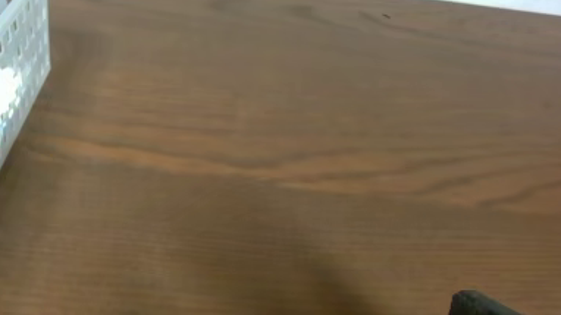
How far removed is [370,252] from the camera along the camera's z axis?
0.974ft

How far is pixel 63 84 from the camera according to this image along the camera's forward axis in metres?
0.353

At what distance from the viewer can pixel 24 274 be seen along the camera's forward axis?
233 millimetres

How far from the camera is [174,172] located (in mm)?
310

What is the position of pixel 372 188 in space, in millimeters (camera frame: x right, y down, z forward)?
(61, 21, 339)

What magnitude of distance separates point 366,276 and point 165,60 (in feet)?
0.799

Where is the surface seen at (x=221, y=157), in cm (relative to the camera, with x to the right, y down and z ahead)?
(-4.2, 0.0, 33.0)

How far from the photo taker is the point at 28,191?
273 mm

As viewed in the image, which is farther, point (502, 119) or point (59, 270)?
point (502, 119)

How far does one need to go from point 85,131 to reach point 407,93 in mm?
277

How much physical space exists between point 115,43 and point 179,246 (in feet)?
0.744

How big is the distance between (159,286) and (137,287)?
0.46 inches

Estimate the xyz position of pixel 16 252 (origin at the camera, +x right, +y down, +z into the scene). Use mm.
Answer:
(-143, 52, 241)

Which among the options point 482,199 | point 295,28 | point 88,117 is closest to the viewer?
point 88,117

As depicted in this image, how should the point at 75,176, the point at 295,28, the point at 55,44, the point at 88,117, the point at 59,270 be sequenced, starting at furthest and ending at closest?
the point at 295,28, the point at 55,44, the point at 88,117, the point at 75,176, the point at 59,270

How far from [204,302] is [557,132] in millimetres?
345

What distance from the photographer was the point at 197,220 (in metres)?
0.285

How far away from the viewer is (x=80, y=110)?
33.5 cm

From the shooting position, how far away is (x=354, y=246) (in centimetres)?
29.7

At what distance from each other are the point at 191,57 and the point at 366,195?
195 mm

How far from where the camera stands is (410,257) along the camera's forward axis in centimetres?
30.1

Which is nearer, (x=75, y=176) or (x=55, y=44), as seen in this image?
(x=75, y=176)

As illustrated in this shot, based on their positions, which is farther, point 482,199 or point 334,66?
point 334,66
